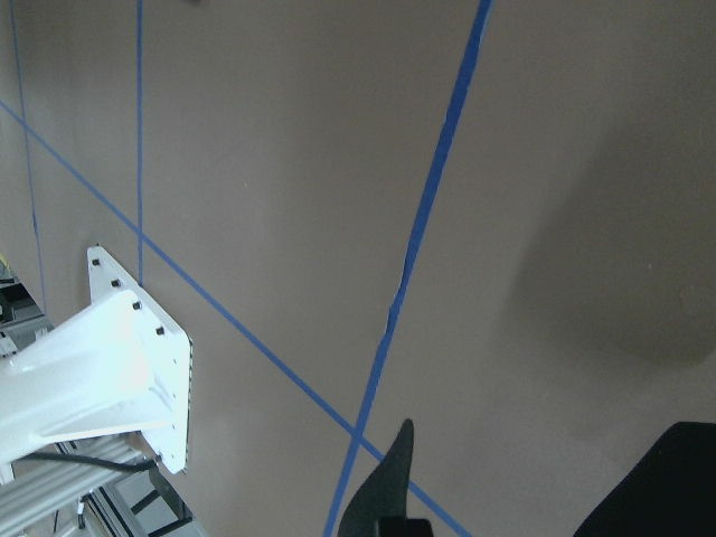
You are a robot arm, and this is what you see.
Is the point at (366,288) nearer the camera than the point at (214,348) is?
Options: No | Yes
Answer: Yes
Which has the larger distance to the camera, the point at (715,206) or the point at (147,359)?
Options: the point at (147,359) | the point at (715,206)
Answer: the point at (147,359)
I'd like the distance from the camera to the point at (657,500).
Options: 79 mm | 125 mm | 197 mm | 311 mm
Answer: 197 mm
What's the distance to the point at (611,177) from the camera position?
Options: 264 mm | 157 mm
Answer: 264 mm
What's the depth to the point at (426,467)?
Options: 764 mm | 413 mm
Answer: 413 mm
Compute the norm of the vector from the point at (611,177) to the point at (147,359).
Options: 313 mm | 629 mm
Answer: 629 mm
